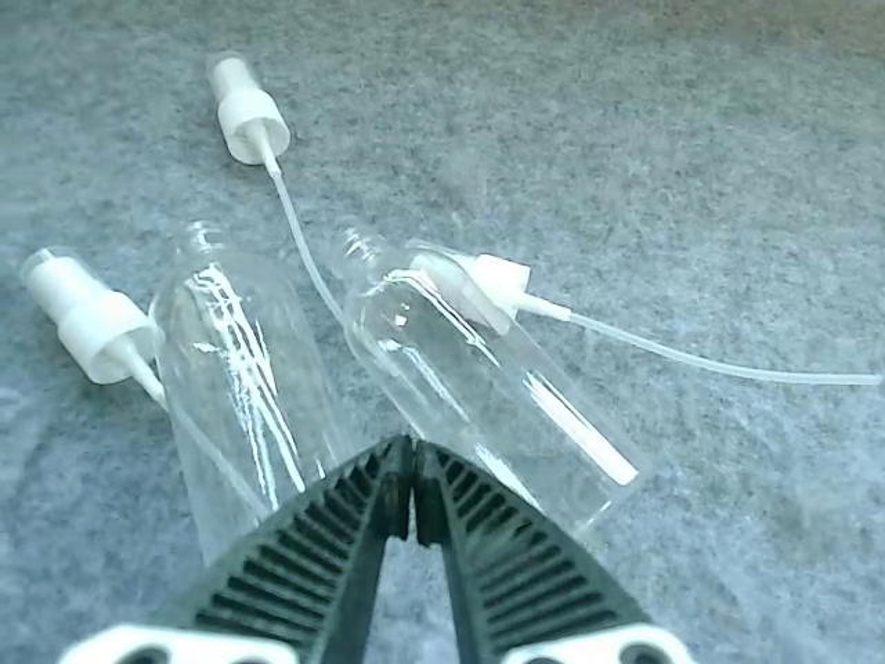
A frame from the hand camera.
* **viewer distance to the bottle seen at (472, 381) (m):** 0.198
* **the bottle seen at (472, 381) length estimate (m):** 0.120
